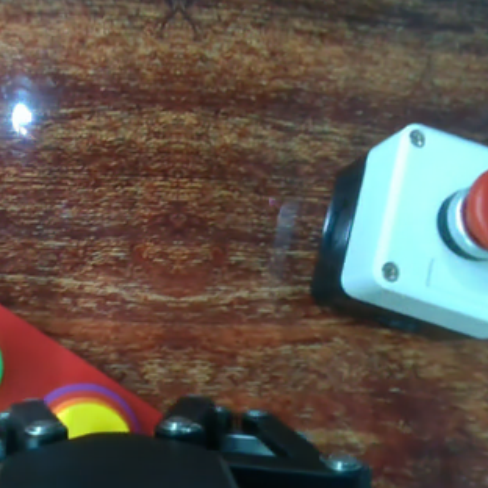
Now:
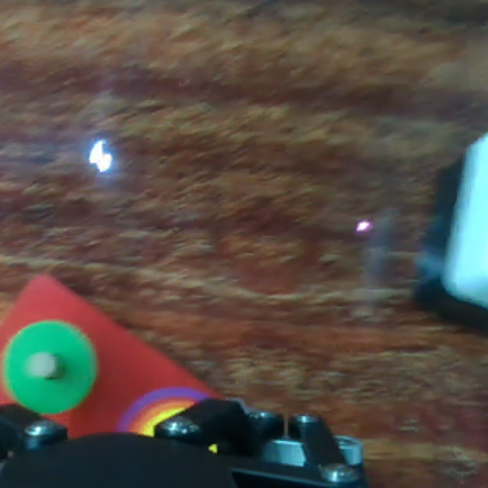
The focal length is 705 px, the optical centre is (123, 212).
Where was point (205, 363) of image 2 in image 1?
[121, 366]
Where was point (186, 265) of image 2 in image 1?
[102, 272]
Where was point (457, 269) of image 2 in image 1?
[345, 274]
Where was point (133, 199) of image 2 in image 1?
[51, 209]
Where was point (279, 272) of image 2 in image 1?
[190, 276]
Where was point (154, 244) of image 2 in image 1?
[70, 254]
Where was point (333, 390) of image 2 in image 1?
[237, 384]
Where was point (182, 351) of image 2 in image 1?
[99, 355]
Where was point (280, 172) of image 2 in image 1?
[191, 178]
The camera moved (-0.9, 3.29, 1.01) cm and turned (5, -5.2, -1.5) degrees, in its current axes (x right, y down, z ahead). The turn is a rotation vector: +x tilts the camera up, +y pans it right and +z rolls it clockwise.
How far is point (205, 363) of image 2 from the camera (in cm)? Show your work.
In image 1: (121, 366)
Lens distortion: small
With the camera's turn undone = (121, 366) rotated by (-5, 5.2, 1.5) degrees = (181, 433)
Disparity in y = 433 - 363 = 70 px
Pixels from centre = 433 - 212 = 221 px
Depth = (focal length * move down - pixels from centre * move ahead) / disparity = (705 * 3.29 - 221 * 1.01) / 70 = (2319.45 - 223.21) / 70 = 2096.24 / 70 = 29.9 cm
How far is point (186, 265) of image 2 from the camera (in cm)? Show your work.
In image 1: (102, 272)
Lens distortion: small
With the camera's turn undone = (102, 272) rotated by (-5, 5.2, 1.5) degrees = (164, 335)
Disparity in y = 335 - 265 = 70 px
Pixels from centre = 335 - 212 = 123 px
Depth = (focal length * move down - pixels from centre * move ahead) / disparity = (705 * 3.29 - 123 * 1.01) / 70 = (2319.45 - 124.23) / 70 = 2195.22 / 70 = 31.4 cm
